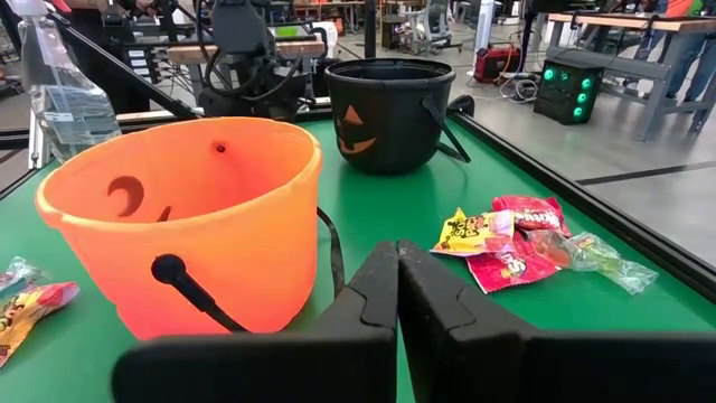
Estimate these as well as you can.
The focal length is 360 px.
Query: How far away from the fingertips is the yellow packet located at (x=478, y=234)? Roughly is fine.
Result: 27 cm
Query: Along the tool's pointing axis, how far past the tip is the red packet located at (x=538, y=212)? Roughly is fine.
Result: 27 cm
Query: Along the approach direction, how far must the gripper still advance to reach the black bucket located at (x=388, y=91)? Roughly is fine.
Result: 36 cm
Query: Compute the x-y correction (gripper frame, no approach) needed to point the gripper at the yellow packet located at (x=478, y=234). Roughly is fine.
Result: right 11 cm / down 10 cm
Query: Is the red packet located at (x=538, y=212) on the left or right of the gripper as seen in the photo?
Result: right
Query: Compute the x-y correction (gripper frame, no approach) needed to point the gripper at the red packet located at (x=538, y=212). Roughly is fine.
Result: right 19 cm / down 10 cm
